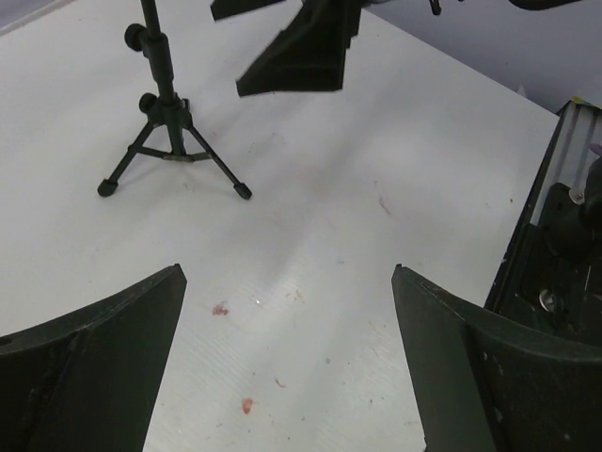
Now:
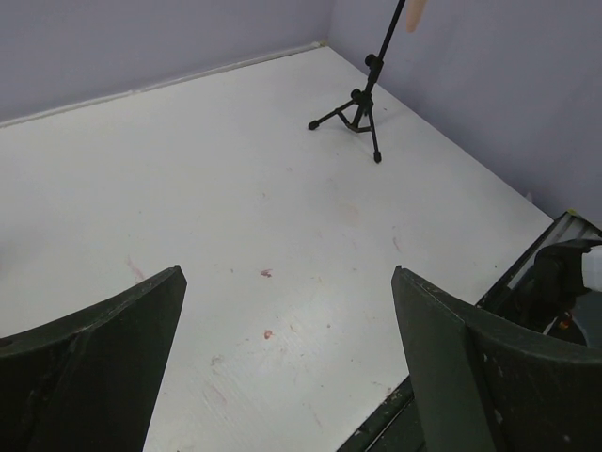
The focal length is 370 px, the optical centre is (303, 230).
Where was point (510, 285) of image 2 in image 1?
[533, 221]
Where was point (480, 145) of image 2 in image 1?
[451, 35]
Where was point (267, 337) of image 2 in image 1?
[248, 410]
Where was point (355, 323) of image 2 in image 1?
[361, 343]
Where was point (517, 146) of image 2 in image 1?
[502, 27]
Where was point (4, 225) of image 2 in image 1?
out of view
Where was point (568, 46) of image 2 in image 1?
out of view
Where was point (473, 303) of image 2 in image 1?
[498, 261]
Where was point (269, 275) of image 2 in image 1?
[225, 311]
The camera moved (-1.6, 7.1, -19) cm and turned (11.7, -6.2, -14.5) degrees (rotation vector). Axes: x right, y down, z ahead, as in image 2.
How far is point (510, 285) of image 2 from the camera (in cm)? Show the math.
Same point in image 1: (533, 221)
Lens distortion: small
Corrected for the turn = (533, 221) rotated by (-11.7, 6.2, 14.5) degrees = (586, 370)
Shift in y = 370 - 285 = 85 px
Pixels from centre = 370 - 230 = 140 px
Depth = (focal length * move down - pixels from centre * move ahead) / shift = (370 * 7.1 - 140 * (-19)) / 85 = (2627 - (-2660)) / 85 = 5287 / 85 = 62.2 cm
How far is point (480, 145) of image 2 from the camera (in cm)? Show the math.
Same point in image 1: (451, 35)
Lens distortion: small
Corrected for the turn = (451, 35) rotated by (-11.7, 6.2, 14.5) degrees = (522, 161)
Shift in x = 522 - 480 = 42 px
Pixels from centre = 522 - 303 = 219 px
Depth = (focal length * move right - pixels from centre * move ahead) / shift = (370 * (-1.6) - 219 * (-19)) / 42 = (-592 - (-4161)) / 42 = 3569 / 42 = 85.0 cm
